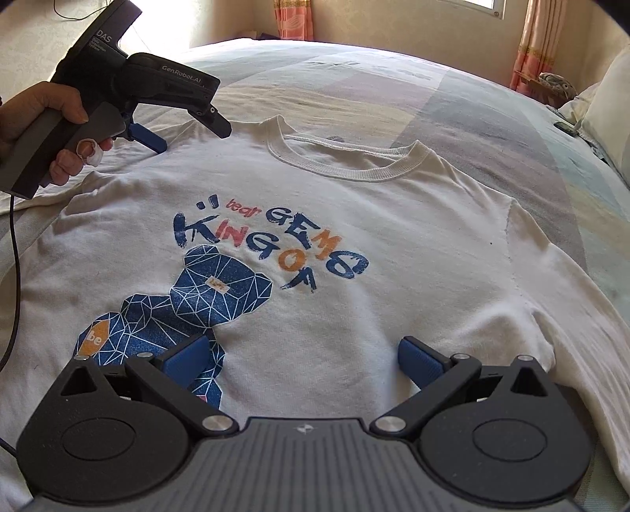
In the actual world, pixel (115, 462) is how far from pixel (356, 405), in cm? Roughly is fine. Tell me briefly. Best guess: 11 cm.
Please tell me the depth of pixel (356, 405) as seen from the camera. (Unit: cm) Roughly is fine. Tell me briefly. About 12 cm.
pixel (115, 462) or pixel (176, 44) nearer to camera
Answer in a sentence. Pixel (115, 462) sits closer.
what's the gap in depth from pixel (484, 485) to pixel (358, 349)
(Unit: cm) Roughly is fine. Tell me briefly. 11 cm behind.
